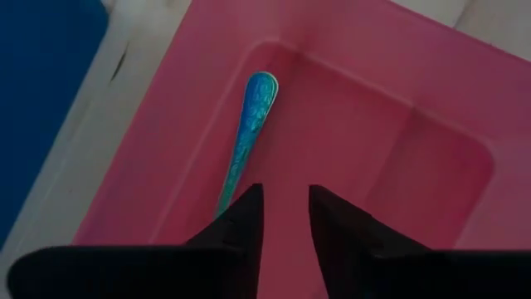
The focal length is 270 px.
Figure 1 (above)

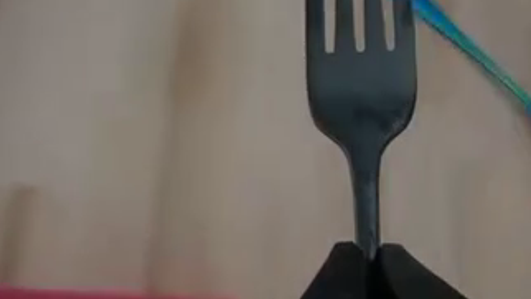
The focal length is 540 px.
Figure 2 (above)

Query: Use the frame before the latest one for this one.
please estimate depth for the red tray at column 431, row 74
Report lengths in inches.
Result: About 7 in.
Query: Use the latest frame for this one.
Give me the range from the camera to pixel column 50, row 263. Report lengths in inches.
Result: Close to 12 in.
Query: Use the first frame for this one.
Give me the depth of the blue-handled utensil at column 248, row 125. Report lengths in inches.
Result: Somewhere near 7 in.
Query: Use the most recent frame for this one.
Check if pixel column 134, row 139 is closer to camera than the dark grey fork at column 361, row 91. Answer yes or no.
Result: no
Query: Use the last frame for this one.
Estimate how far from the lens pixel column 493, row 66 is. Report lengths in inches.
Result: 14 in from the camera.
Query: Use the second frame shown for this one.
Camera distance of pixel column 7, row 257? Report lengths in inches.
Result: The depth is 12 in.
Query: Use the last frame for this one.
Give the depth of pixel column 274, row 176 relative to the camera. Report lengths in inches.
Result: Close to 13 in.
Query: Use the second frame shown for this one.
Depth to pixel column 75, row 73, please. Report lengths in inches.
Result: That's 14 in.
